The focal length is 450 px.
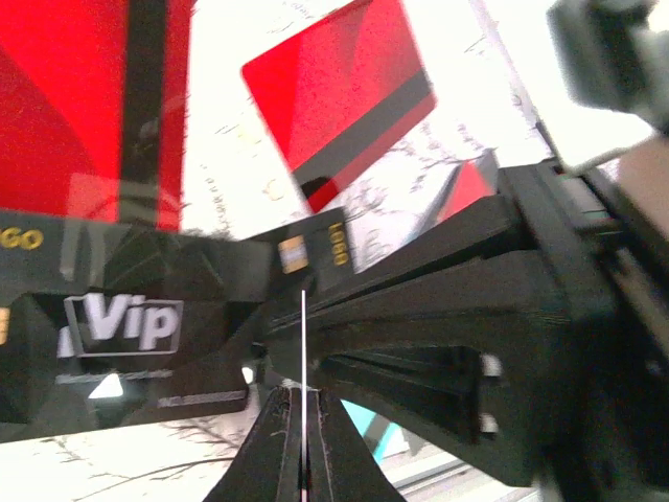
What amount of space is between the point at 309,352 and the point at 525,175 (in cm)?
8.2

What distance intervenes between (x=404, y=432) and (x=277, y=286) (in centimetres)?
9.7

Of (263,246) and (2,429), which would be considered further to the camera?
(263,246)

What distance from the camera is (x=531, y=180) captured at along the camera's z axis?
0.135m

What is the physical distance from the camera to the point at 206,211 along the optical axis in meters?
0.129

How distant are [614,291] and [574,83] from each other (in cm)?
4.6

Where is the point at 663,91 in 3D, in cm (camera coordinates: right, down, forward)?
(5.2, -2.5, 7.5)

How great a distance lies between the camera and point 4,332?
0.097 m

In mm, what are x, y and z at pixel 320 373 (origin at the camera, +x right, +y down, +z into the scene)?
(-5, 37, 136)

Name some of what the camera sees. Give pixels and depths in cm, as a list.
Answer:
- thin edge-on card (303, 335): 12.9 cm
- red black-striped card (61, 94): 10.1 cm

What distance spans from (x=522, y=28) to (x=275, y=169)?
82 mm

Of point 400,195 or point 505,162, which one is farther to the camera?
point 505,162

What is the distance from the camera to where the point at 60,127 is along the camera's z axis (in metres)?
0.102

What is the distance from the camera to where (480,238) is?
0.120 metres

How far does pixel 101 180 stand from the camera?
0.109 metres

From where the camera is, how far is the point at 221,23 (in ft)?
0.422

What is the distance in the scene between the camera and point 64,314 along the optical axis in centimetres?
10.5

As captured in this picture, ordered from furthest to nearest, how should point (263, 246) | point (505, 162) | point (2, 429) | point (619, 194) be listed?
point (505, 162)
point (263, 246)
point (619, 194)
point (2, 429)
